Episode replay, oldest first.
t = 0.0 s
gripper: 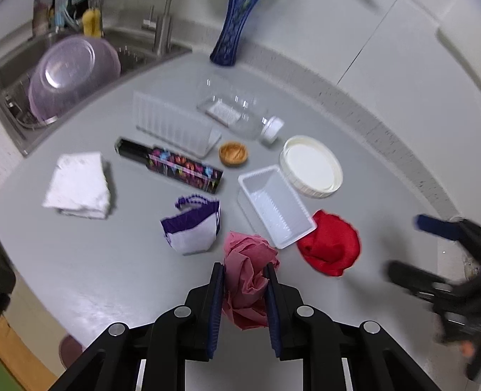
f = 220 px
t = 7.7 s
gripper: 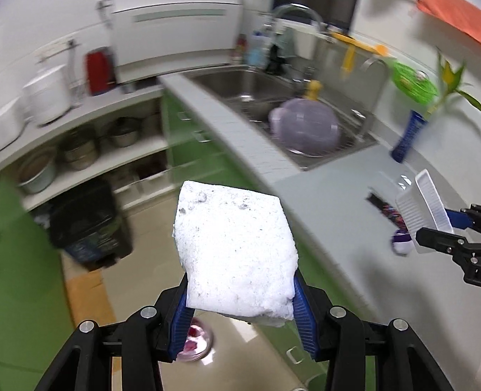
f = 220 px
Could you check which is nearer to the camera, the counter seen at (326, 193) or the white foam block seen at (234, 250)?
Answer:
white foam block
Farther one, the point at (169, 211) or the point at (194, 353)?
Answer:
point at (169, 211)
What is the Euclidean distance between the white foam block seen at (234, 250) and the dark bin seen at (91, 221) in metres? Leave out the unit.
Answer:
1.010
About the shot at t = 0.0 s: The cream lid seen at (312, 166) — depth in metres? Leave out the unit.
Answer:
0.291
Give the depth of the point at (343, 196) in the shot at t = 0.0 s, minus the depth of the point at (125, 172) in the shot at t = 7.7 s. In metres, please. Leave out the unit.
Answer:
-0.964
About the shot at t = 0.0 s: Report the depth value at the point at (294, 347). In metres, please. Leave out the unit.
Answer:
0.059
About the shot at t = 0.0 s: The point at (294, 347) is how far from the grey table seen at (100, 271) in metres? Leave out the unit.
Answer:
0.178
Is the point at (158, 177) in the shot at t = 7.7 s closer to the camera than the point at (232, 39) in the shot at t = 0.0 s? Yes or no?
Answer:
No
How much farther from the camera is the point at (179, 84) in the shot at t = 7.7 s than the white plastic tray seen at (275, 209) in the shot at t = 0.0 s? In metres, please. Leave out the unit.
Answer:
0.512
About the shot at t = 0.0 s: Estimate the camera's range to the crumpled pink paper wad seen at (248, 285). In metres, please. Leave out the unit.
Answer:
0.109
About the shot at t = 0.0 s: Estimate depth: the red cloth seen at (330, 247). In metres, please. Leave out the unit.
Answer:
0.197
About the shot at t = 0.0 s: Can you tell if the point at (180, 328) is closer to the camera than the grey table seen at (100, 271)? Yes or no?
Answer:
Yes
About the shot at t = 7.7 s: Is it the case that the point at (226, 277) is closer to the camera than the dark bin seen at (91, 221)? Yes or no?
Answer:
Yes
